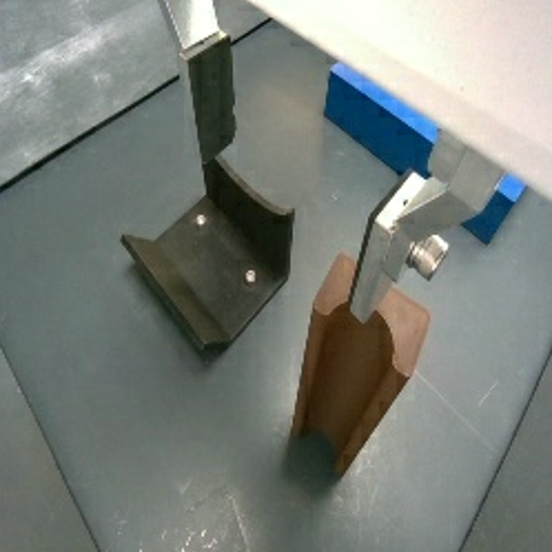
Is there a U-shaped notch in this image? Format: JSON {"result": true}
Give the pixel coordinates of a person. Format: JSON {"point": null}
